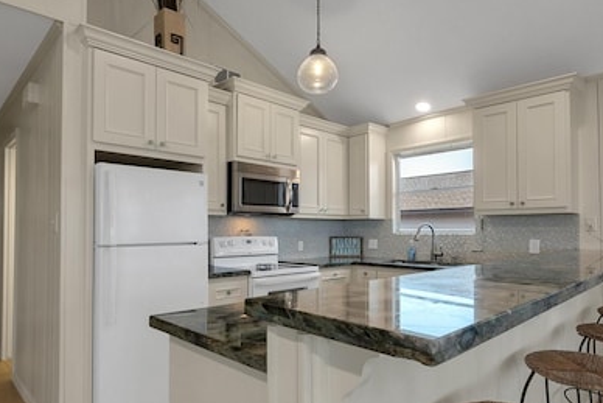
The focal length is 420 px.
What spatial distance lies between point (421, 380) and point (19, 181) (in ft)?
11.1

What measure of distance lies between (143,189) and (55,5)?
110 cm

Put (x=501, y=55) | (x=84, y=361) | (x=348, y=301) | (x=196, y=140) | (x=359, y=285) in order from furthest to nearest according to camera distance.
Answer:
1. (x=501, y=55)
2. (x=196, y=140)
3. (x=84, y=361)
4. (x=359, y=285)
5. (x=348, y=301)

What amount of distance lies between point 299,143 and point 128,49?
194 cm

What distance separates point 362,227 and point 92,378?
3.37 meters

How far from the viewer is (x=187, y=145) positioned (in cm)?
286

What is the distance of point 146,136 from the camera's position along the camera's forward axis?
105 inches

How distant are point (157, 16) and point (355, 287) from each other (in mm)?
2628

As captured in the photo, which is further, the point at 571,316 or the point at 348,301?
the point at 571,316

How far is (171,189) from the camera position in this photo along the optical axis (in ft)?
8.73

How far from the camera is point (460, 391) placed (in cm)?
137

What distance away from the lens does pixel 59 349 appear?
227 centimetres

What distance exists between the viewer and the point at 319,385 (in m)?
0.84

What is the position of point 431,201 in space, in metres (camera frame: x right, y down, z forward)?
(1.34, 0.01, 4.42)

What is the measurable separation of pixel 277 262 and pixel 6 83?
2.66 m

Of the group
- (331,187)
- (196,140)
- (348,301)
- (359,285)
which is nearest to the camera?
(348,301)

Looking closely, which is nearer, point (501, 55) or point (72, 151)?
point (72, 151)

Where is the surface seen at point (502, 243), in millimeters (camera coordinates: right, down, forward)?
(1789, 382, 3805)

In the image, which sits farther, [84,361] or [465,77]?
[465,77]

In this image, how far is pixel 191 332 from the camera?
1124mm

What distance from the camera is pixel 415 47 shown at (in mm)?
3628

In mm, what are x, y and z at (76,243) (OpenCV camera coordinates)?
(-1270, 241, 2353)

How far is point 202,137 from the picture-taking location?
2.95 m
